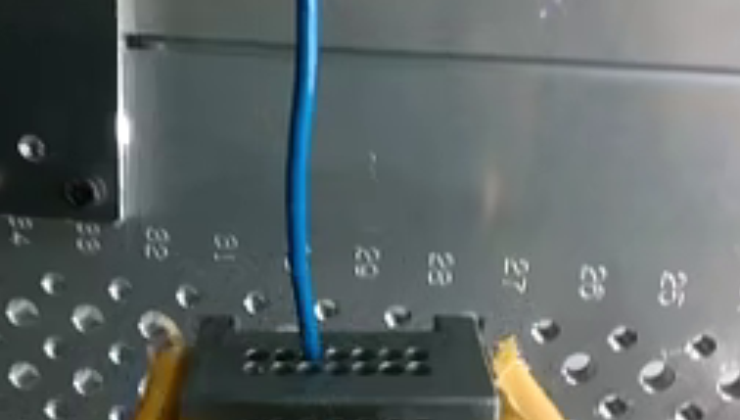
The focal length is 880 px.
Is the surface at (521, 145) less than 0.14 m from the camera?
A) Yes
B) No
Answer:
B) No
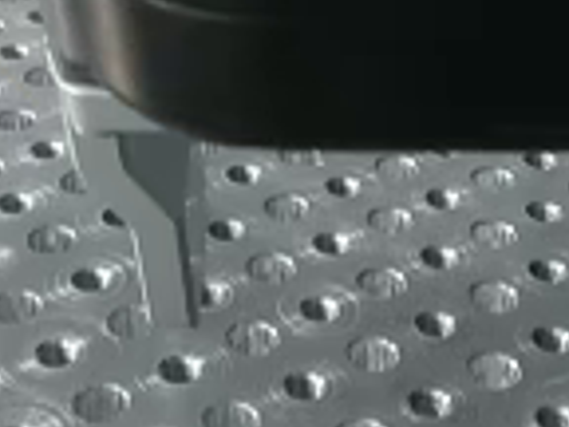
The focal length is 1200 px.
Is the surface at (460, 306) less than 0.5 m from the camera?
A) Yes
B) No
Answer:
A) Yes
